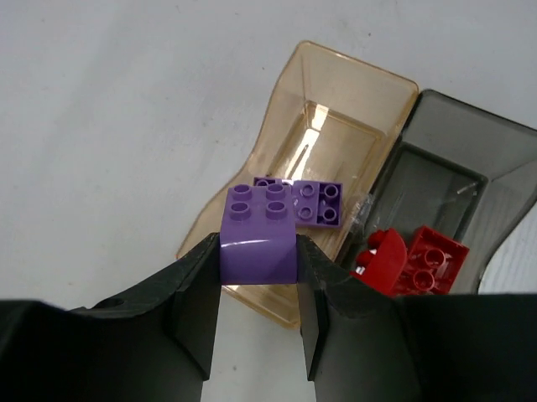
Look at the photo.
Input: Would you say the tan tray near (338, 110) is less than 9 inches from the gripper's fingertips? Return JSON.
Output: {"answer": true}
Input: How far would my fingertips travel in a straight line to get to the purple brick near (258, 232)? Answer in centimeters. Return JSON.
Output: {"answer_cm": 1.6}
